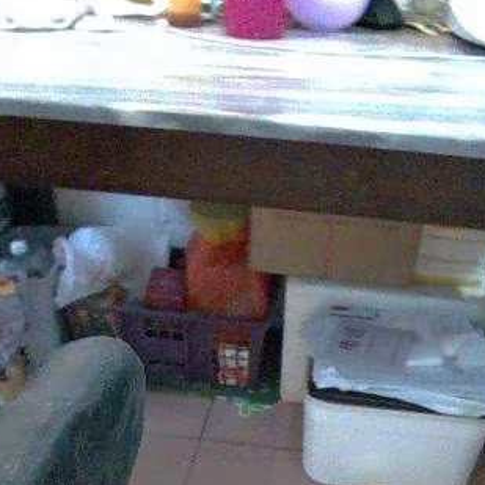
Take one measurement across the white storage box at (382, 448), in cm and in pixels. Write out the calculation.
Physical size: about 28.8 cm
Opposite edges: (306, 437), (476, 462)
Apparent size = sqrt((476 - 306)^2 + (462 - 437)^2) = 172 px
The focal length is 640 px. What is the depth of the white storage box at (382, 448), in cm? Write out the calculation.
Depth = focal length * physical size / apparent size = 640 * 28.8 / 172 = 107.2 cm
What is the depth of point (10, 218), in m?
1.307
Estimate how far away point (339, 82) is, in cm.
67.1
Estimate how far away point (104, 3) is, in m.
0.969
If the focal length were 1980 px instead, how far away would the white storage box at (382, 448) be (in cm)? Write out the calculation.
Depth = focal length * physical size / apparent size = 1980 * 28.8 / 172 = 331.5 cm
